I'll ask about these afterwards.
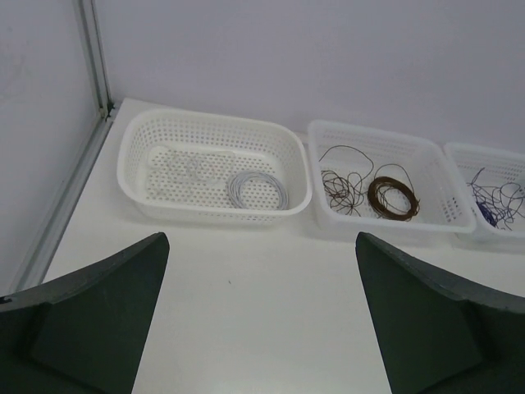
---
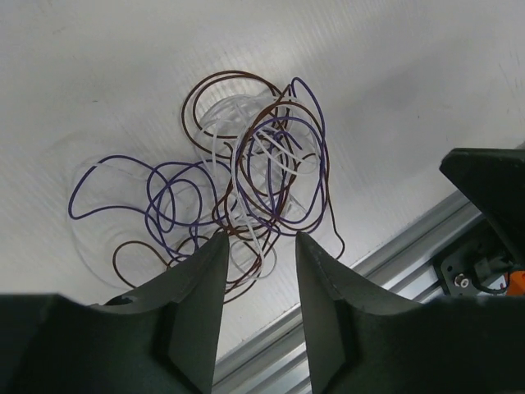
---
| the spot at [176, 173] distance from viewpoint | 232 mm |
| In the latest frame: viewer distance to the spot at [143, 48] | 207 mm |
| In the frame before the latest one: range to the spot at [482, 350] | 62 mm |
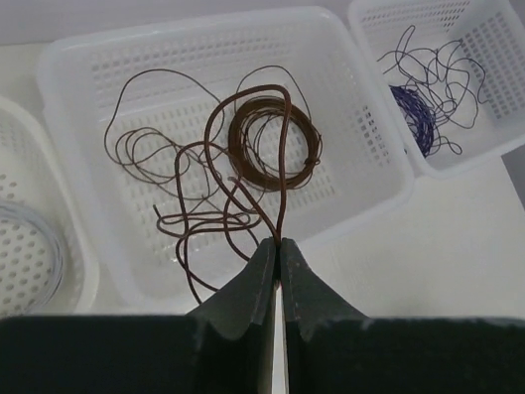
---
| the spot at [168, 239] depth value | 441 mm |
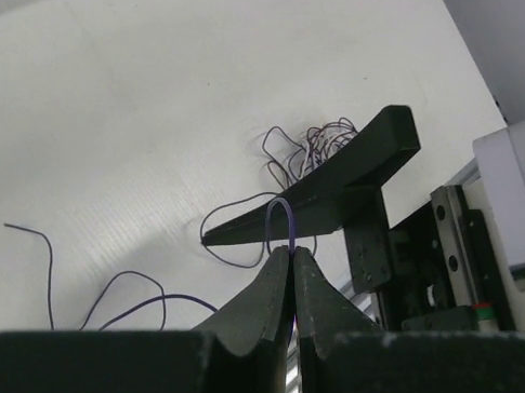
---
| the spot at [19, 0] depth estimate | 394 mm |
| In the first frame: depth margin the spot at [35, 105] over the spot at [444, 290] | 433 mm |
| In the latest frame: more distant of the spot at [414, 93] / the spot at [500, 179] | the spot at [414, 93] |
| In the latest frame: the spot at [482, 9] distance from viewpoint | 669 mm |
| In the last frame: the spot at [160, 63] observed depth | 439 mm |
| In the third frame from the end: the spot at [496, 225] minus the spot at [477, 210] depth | -183 mm |
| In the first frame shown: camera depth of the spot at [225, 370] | 492 mm |
